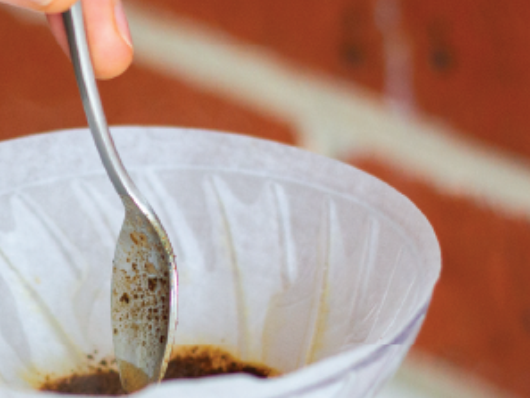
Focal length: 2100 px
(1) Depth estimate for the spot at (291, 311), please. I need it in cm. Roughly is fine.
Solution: Around 43 centimetres.
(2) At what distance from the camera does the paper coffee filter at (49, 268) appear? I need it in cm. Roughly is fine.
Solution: Around 44 centimetres.
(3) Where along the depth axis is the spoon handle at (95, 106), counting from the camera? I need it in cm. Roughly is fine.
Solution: Around 42 centimetres.
